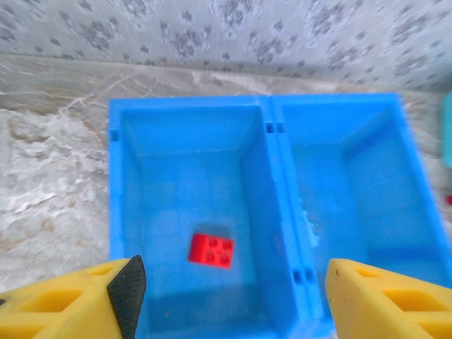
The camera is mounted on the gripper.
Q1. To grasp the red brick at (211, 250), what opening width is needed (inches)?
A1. ~1.3 in

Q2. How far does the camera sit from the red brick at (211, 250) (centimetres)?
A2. ~30.7 cm

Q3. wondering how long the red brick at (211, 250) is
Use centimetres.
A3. ~5.0 cm

